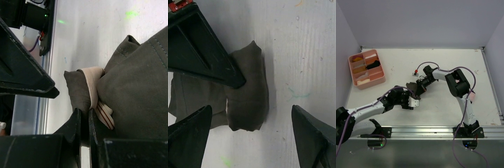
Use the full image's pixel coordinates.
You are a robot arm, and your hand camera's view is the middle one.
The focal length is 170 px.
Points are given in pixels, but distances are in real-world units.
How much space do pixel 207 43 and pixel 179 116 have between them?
0.462 ft

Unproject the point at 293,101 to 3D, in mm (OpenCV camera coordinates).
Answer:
(44, 19, 184)

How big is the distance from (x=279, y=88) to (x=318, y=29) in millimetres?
73

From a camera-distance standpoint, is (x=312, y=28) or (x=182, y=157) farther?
(x=312, y=28)

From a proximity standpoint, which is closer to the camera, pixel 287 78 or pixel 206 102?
pixel 287 78

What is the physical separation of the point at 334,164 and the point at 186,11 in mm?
155

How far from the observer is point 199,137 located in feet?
0.39

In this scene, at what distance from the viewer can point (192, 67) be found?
6.56 inches

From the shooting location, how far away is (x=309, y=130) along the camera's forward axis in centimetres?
9.6

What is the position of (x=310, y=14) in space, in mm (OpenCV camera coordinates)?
(60, -70, 171)

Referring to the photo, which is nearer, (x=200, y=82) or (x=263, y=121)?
(x=263, y=121)

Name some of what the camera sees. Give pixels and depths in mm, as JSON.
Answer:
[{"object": "short thick roll", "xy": [248, 97], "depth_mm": 176}]

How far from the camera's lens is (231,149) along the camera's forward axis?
8.91 inches

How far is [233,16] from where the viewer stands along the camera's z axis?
0.22 meters

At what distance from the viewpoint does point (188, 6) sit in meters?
0.15

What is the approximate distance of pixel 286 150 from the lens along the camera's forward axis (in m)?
0.19

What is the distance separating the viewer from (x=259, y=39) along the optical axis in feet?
0.66
